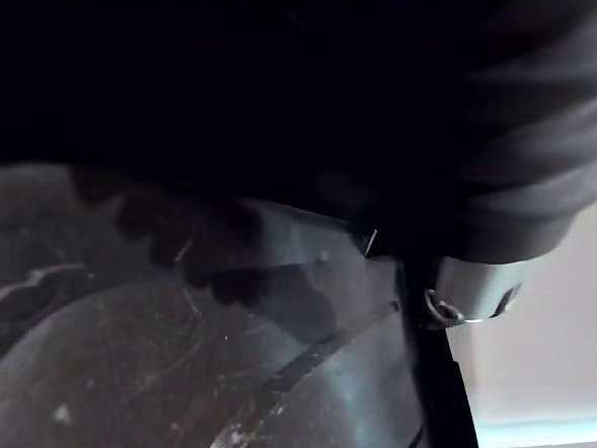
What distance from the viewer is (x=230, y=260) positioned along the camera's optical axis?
0.321 feet

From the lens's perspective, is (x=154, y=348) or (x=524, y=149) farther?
(x=524, y=149)

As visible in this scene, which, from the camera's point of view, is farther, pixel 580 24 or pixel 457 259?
pixel 457 259

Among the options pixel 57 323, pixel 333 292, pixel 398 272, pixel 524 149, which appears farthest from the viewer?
pixel 398 272

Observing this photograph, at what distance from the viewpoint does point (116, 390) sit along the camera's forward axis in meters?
0.070

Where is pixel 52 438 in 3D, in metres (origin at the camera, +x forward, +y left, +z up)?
(0.062, 0.052, -0.045)

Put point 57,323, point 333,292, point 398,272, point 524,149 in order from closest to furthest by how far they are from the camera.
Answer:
1. point 57,323
2. point 524,149
3. point 333,292
4. point 398,272

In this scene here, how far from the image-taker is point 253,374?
101 millimetres

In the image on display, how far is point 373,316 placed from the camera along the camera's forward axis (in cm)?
16.8

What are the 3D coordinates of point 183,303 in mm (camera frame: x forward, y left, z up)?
(84, 32, -22)

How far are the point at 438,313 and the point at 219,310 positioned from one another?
5.16 inches

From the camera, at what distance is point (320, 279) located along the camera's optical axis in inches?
5.25

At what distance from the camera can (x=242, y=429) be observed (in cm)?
11.7

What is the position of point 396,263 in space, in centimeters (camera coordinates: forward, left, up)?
(18.4, -5.9, -2.4)

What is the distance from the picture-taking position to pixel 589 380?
0.596m

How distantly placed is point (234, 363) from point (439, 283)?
115mm

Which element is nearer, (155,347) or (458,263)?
(155,347)

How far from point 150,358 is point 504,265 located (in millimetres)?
156

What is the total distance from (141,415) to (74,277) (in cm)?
4.1

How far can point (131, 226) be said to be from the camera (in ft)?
0.247

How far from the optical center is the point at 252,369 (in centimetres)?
10.0

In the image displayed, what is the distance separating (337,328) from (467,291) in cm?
7.1

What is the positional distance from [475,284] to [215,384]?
13.1 cm
